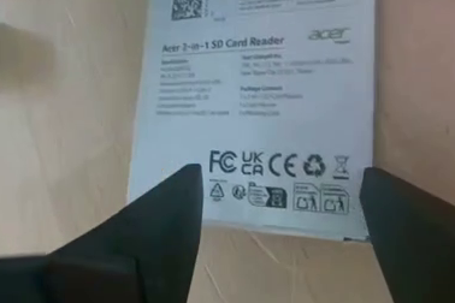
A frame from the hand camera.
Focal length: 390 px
Question: In gripper-forward terms, how far away is the white packet from the tips (cm)?
Answer: 2.8 cm

Question: Left/right offset of the white packet with respect to the end effector (cm)?
Answer: Left by 0.8 cm

Question: wrist cam says up or down from the tool axis for the white packet?
Answer: Up

